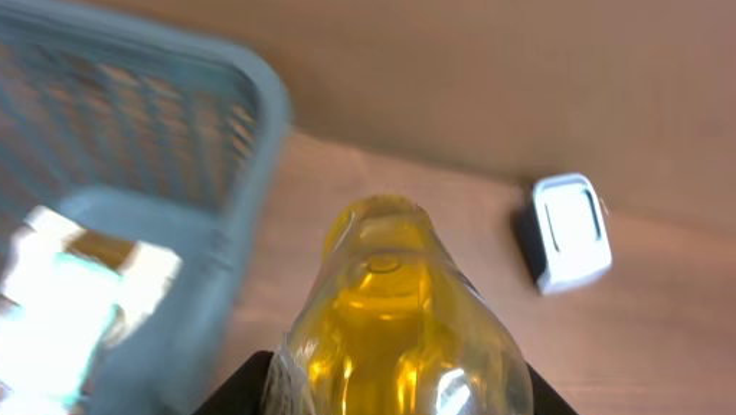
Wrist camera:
> Along the camera's optical axis, how much farther is the spot at pixel (x=370, y=107) than the spot at pixel (x=190, y=179)?
A) 70 mm B) 307 mm C) 187 mm D) 114 mm
D
